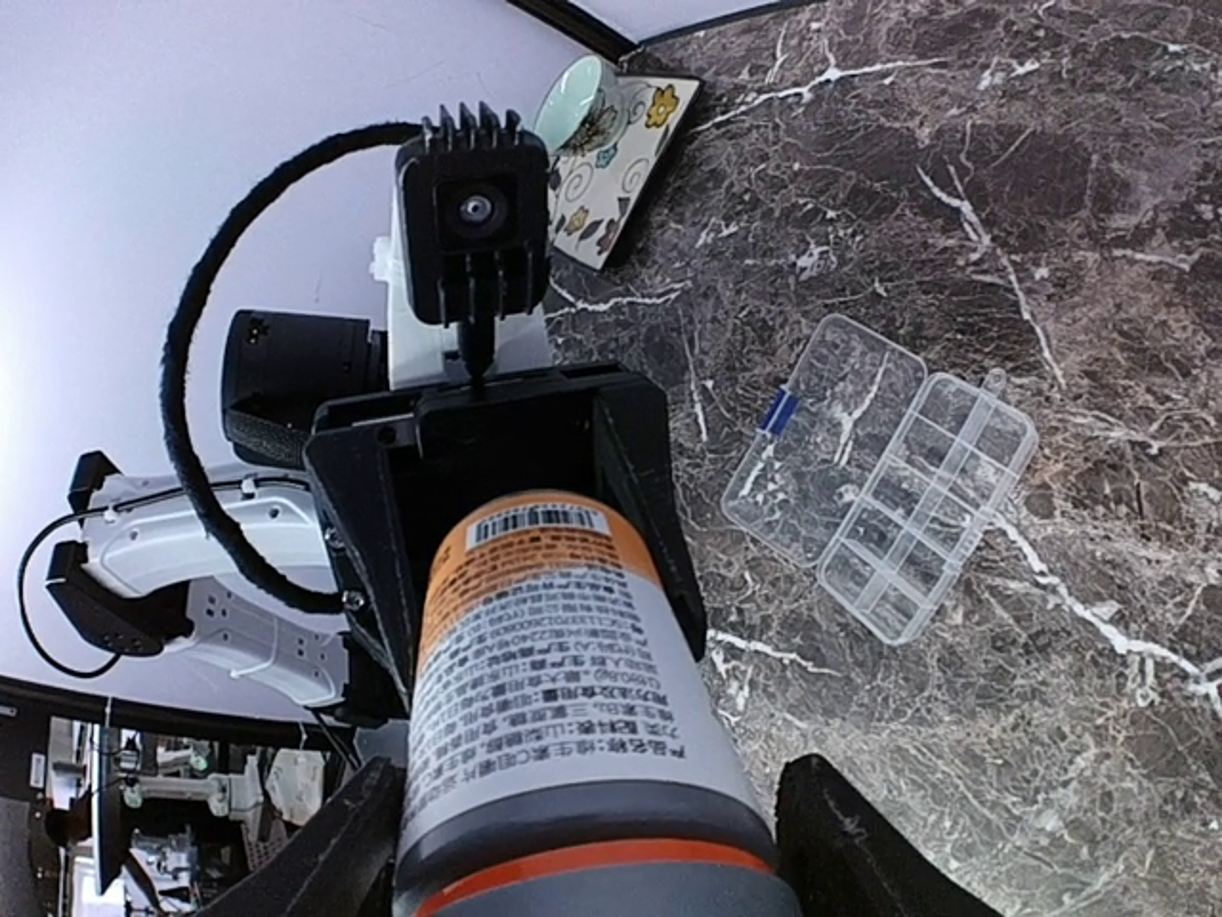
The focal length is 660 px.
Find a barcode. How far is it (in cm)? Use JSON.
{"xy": [527, 516], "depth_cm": 12.7}
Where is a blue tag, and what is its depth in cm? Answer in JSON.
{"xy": [783, 409], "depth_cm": 39.4}
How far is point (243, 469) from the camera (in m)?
0.33
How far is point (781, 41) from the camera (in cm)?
46.3
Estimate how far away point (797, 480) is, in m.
0.38
